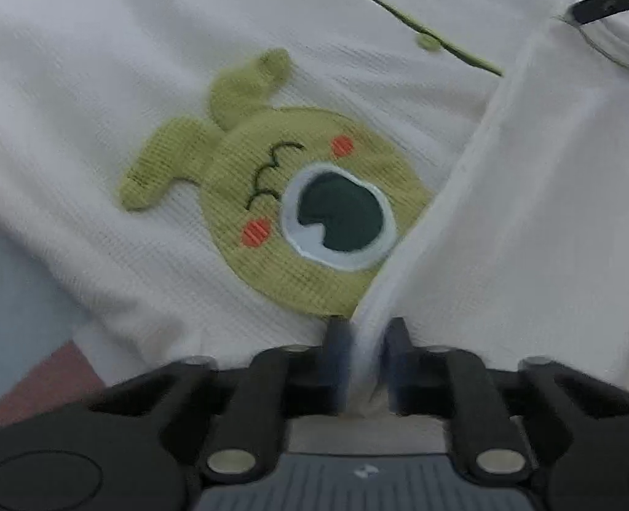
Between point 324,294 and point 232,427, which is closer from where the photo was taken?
point 232,427

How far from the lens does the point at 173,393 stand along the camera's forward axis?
3.35 inches

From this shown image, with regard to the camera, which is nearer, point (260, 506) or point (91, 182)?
point (260, 506)

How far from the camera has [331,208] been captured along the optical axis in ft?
0.638

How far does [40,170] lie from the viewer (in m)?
0.185

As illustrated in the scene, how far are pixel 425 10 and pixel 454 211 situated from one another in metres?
0.164

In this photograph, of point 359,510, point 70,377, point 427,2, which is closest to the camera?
point 359,510

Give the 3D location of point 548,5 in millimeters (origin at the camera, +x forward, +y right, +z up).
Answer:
(281, 174, 193)

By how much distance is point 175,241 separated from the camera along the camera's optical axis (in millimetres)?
181

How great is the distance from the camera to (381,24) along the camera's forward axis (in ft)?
0.826

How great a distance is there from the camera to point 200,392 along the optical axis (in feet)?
0.296

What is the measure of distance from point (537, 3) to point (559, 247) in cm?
21.4

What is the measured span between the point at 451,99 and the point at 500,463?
212 millimetres

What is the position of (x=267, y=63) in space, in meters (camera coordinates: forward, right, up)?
(0.219, -0.026, 0.097)

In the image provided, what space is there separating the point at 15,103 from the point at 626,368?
335mm

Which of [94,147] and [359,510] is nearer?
[359,510]

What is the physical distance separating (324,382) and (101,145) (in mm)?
162

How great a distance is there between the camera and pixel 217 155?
0.198 meters

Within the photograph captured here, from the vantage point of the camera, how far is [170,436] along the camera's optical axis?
0.073m

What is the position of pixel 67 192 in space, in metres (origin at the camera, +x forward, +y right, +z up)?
(0.183, -0.111, 0.027)

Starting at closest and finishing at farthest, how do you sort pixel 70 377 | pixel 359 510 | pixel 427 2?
1. pixel 359 510
2. pixel 70 377
3. pixel 427 2

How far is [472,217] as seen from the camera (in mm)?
191

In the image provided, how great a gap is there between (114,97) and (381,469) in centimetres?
20.9
